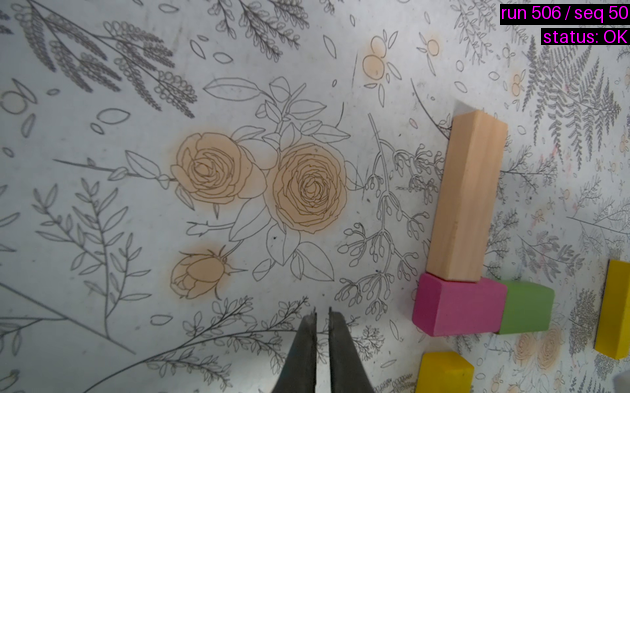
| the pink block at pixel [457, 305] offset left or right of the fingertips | right: 3.0 inches |
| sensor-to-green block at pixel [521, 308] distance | 5.8 inches |
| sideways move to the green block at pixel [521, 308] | right: 5.4 inches |
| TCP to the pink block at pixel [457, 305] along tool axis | 0.8 inches |
